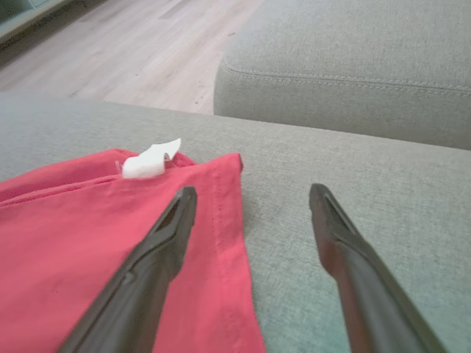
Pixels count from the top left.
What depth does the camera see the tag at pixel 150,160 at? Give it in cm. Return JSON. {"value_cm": 17.2}
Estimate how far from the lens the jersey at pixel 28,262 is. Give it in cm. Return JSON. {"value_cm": 14.4}
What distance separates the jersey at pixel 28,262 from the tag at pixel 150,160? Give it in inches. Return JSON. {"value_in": 3.3}
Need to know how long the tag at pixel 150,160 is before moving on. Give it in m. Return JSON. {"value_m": 0.036}
